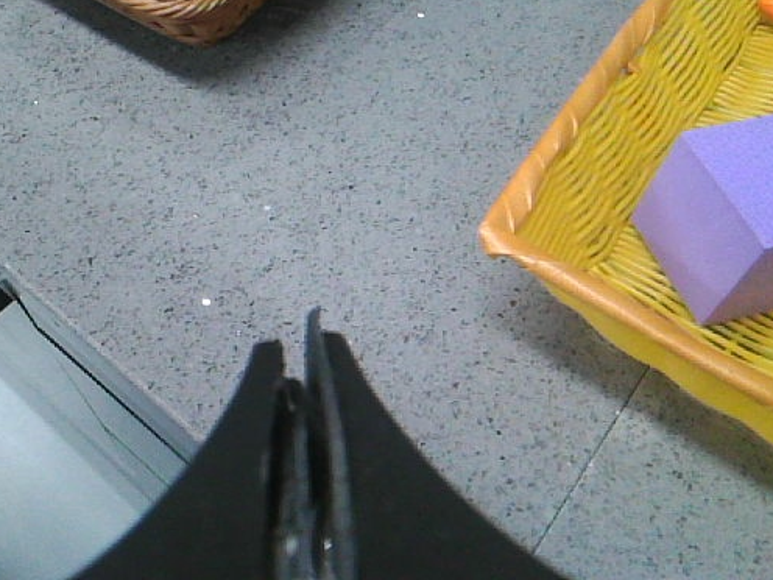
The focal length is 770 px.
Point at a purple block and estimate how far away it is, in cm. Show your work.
Location: (712, 214)
Edge pixels: (711, 127), (711, 321)
Span in the image = 321 - 127 = 194 px
Physical span ≈ 8.1 cm
Distance = focal length × physical span / span in the image = 770 × 8.1 / 194 = 32.1 cm
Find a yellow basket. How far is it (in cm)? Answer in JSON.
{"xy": [694, 61], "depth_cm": 41.3}
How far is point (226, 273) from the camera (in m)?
0.384
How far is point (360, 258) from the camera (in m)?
0.384
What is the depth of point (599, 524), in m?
0.301
